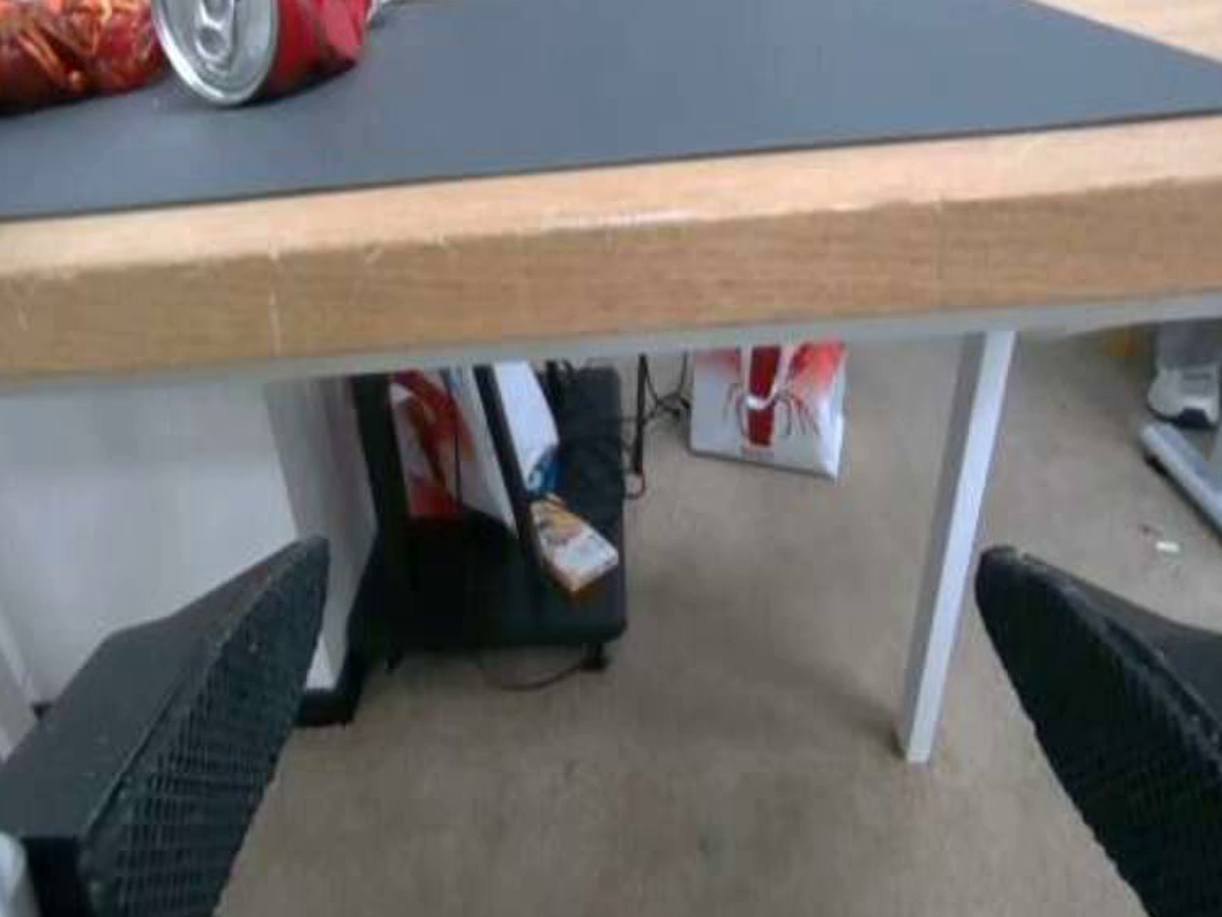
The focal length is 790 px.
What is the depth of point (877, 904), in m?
0.903
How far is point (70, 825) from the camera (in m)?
0.063
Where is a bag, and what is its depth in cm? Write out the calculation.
Pixel: (766, 401)
Opposite edges: (693, 402), (842, 410)
Apparent size = √((842 - 693)² + (410 - 402)²) = 149 px
Real size ≈ 27.8 cm
Distance from the camera = focal length · real size / apparent size = 790 · 27.8 / 149 = 147.4 cm
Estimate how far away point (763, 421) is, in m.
1.492
